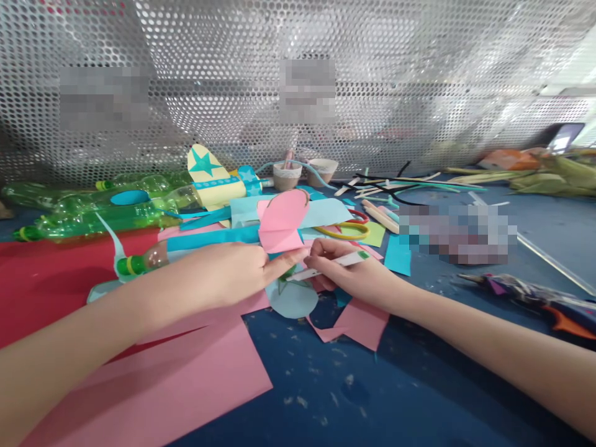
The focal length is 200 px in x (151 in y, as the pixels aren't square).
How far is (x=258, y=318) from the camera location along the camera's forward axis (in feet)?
0.67

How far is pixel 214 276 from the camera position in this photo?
5.23 inches

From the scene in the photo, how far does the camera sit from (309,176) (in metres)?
0.53

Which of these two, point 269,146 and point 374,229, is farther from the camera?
point 269,146

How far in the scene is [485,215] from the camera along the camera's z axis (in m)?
0.43

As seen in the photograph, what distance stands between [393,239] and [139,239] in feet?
1.34

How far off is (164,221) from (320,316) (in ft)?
1.04

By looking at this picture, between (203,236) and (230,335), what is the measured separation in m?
0.14

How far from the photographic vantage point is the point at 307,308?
220 millimetres

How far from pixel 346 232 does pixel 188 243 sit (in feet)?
0.85

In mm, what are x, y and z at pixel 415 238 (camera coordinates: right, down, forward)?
(201, 34, 388)

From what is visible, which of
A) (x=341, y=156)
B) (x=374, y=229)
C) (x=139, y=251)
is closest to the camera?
(x=139, y=251)

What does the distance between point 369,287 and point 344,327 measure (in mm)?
66

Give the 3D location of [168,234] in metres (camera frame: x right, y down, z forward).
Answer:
(-0.215, 0.025, 0.292)

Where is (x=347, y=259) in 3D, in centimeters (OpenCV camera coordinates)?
(4.9, 5.0, 21.4)

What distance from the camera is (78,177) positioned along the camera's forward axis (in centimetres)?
45.5

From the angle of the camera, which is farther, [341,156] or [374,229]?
[341,156]

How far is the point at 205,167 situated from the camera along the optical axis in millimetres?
396

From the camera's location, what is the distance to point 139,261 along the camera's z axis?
0.20m

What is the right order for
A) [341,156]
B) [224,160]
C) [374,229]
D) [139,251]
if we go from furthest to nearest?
1. [224,160]
2. [341,156]
3. [374,229]
4. [139,251]

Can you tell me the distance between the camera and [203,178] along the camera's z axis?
36.4 cm

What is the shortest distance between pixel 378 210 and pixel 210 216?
0.33 metres
